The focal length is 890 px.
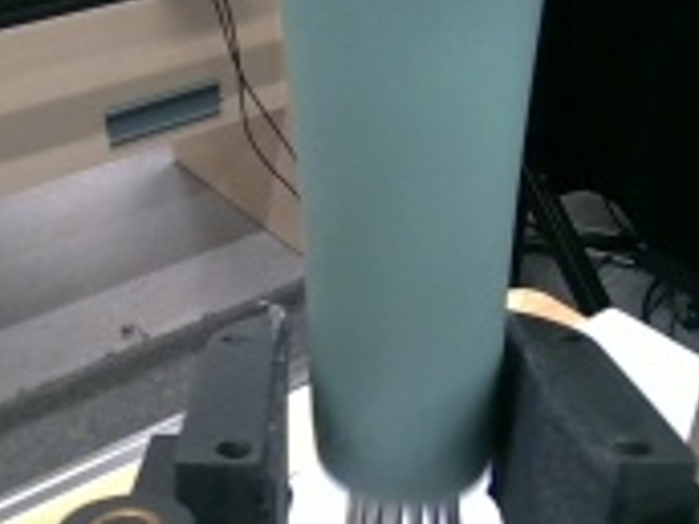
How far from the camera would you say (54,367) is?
1577 mm

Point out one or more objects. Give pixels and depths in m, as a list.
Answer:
- teal handle [416, 156]: 0.080 m

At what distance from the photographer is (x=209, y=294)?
177.2 centimetres

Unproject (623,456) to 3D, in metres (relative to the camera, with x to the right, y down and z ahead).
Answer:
(0.023, 0.017, 0.075)

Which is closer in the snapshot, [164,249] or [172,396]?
[172,396]

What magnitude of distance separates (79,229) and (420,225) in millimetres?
2014

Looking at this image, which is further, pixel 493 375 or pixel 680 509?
pixel 493 375

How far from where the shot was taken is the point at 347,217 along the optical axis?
0.084m

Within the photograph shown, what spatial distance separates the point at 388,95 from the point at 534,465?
0.131ft

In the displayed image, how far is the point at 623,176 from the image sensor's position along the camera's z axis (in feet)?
5.277

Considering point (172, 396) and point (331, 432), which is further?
point (172, 396)

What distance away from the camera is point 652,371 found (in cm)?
53.9

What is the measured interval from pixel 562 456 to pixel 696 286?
1576 millimetres

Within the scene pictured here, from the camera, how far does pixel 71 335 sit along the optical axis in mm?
1655

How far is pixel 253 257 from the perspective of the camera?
187.8cm

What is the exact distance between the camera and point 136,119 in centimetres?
151.9

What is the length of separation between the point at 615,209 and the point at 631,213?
122 millimetres

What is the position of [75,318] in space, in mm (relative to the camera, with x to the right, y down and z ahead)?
(-540, 113, 1704)
